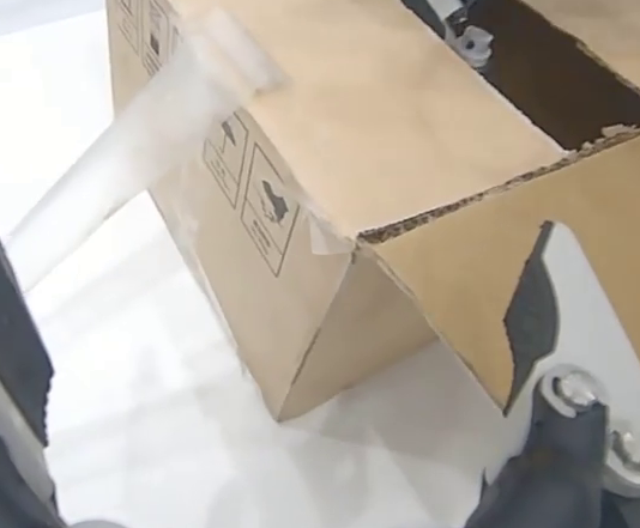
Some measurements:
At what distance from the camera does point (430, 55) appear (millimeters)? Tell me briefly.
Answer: I'd estimate 249 mm.
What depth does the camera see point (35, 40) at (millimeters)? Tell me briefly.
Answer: I'd say 432 mm.
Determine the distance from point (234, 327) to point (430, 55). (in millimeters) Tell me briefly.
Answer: Approximately 167 mm.
